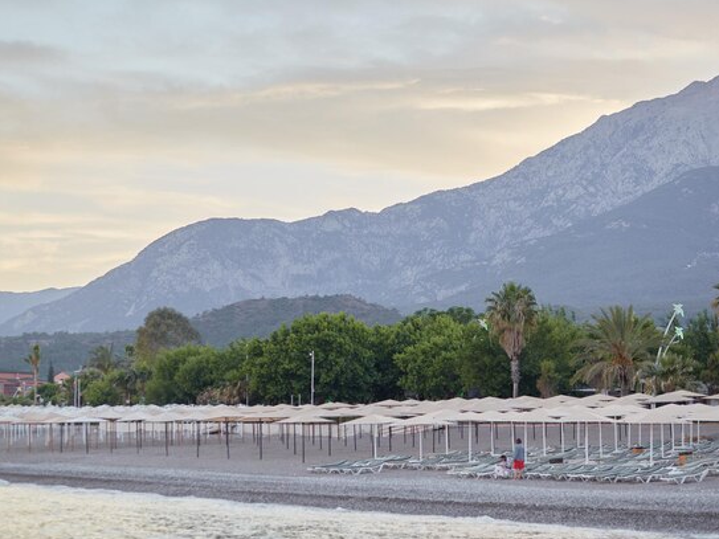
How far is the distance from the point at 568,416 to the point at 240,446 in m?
30.8

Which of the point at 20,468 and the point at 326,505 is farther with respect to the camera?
the point at 20,468

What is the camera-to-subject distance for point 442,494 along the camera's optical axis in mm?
43246

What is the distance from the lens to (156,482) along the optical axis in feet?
175

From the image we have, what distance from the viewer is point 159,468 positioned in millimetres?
59323

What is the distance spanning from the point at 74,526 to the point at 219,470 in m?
16.0

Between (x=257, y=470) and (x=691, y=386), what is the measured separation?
3340cm

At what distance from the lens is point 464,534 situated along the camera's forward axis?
3572 cm

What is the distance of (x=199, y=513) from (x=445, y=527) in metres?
9.96

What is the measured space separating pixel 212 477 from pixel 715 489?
71.7 feet

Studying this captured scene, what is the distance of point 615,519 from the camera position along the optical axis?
1438 inches

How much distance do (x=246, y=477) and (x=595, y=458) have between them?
14.5 meters

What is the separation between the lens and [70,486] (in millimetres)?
54077

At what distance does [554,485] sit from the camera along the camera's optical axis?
145 feet

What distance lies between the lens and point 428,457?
55.4 metres

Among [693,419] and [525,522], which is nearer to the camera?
[525,522]

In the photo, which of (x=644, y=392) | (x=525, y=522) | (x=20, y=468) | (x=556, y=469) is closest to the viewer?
(x=525, y=522)

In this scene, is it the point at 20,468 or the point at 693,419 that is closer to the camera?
the point at 693,419

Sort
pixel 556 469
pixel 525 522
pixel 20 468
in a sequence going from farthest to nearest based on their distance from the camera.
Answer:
pixel 20 468, pixel 556 469, pixel 525 522

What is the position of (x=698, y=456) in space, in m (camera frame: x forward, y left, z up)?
(52.07, -14.05, -7.74)

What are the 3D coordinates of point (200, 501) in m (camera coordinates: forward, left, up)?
(46.51, 5.91, -8.61)

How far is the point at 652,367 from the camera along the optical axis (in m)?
77.3

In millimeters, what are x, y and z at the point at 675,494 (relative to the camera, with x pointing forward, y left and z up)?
(39184, -9874, -7024)
